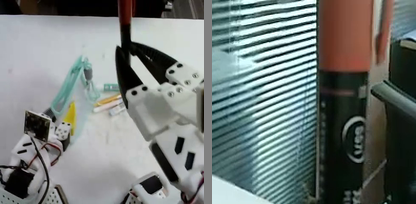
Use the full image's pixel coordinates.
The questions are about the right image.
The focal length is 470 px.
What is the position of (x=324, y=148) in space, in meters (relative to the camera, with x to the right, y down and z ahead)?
(0.003, 0.012, 0.124)

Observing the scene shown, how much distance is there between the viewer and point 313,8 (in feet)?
4.19

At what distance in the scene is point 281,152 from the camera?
131.9 cm

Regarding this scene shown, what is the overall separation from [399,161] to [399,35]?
0.94 m

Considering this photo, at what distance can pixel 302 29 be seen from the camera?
1.26 m

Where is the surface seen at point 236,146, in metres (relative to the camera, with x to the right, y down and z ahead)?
(-0.186, 0.109, 1.170)

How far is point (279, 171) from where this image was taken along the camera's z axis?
52.79 inches

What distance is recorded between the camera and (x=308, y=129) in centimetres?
140.6

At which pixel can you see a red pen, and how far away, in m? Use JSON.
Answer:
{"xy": [350, 44], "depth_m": 0.116}

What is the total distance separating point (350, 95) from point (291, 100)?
118.4 centimetres

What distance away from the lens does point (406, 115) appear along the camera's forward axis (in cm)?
61.8

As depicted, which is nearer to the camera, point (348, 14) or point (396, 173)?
point (348, 14)

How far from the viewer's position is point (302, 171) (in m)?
1.43

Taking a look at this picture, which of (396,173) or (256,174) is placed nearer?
(396,173)

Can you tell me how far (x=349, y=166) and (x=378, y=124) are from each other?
1404 mm

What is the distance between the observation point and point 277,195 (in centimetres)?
136.2

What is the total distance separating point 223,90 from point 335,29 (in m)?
1.00
